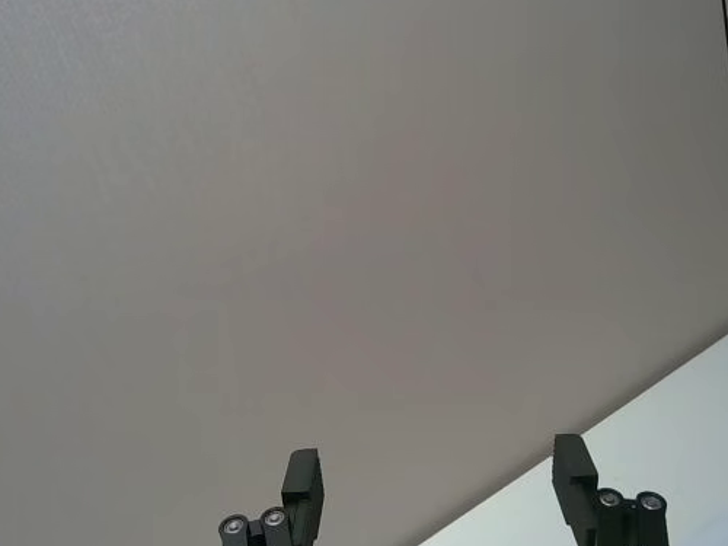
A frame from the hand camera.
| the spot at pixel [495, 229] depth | 404 mm |
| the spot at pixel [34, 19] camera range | 288 mm |
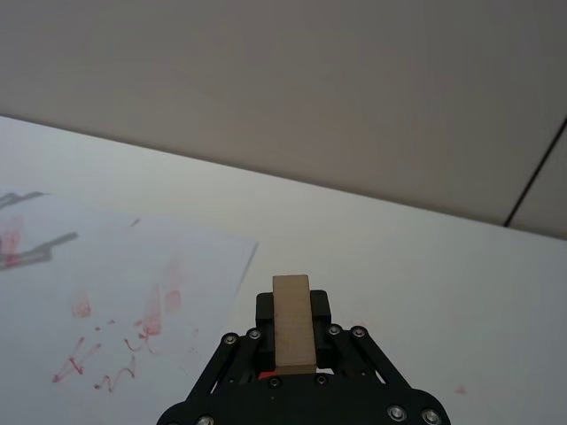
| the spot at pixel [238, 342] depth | 139 mm |
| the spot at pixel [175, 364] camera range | 259 mm |
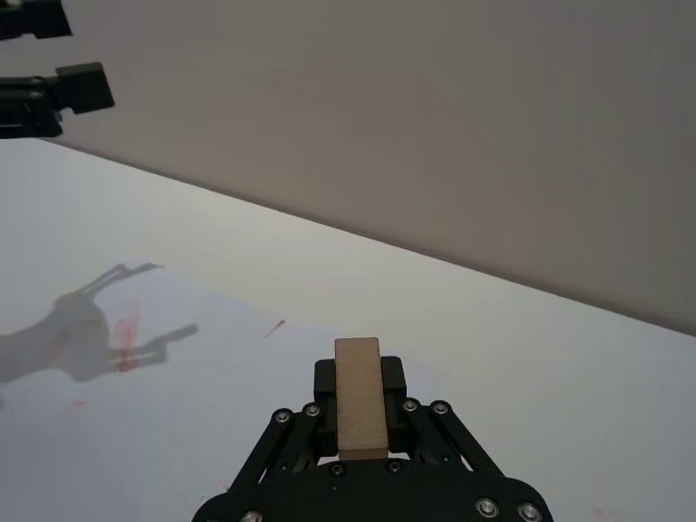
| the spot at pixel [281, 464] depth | 118 mm |
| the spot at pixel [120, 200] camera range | 420 mm |
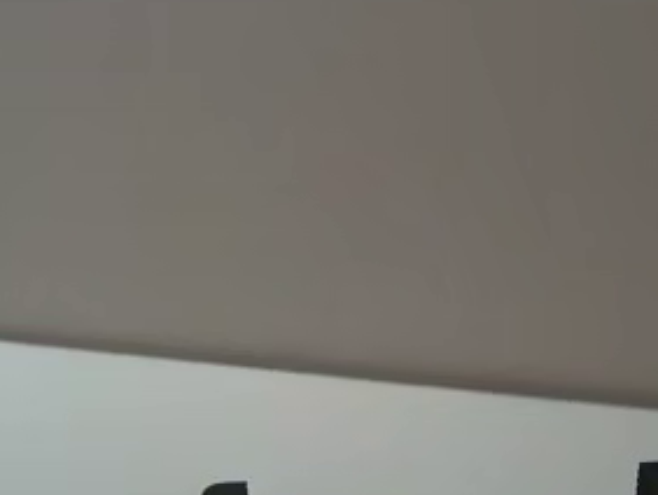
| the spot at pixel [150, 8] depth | 437 mm |
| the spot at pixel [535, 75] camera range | 412 mm |
